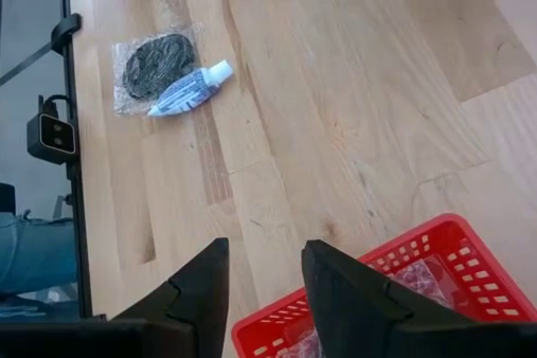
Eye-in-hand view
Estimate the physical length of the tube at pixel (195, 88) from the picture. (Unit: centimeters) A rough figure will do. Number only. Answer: 10
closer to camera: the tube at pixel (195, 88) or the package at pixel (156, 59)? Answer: tube
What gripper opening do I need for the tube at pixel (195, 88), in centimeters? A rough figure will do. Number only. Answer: 3
